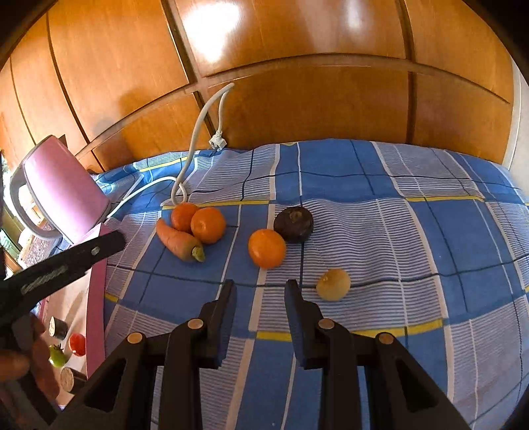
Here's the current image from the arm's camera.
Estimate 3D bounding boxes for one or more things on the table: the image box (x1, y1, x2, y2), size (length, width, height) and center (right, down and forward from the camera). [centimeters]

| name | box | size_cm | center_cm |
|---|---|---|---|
| yellow potato | [316, 269, 351, 301] | [2.6, 2.2, 1.8] | [5.6, 5.7, 14.9] |
| orange fruit | [248, 229, 286, 269] | [3.4, 3.0, 2.3] | [0.4, 3.3, 18.6] |

